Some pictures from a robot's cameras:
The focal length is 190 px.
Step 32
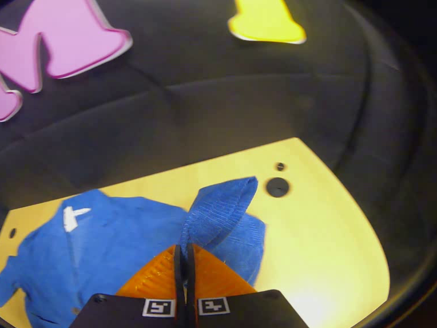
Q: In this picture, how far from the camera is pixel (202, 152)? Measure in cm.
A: approx. 43.9 centimeters
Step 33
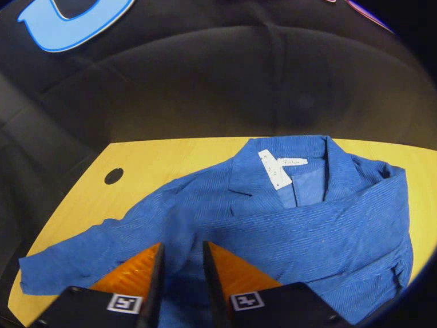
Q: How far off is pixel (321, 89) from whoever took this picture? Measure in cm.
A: approx. 24.9 centimeters
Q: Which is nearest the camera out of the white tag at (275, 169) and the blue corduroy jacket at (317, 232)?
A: the blue corduroy jacket
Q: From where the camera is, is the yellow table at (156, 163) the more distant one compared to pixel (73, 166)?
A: no
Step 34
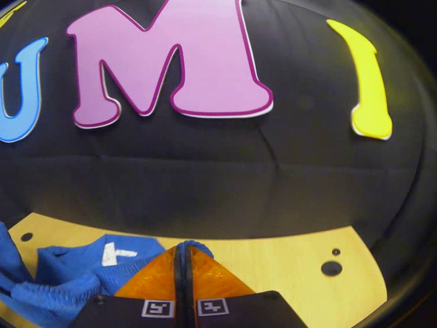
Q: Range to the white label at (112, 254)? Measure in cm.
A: approx. 32.2 centimeters
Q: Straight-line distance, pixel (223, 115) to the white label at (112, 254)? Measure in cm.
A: approx. 40.7 centimeters
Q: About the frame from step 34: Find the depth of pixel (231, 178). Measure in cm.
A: approx. 32.7 centimeters
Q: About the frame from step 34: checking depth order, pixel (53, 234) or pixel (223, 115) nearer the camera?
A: pixel (223, 115)
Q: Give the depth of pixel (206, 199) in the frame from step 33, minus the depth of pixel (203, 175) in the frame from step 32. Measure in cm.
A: -16.0 centimeters
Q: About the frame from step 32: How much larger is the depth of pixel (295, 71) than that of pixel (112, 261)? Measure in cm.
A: approx. 7.1 centimeters
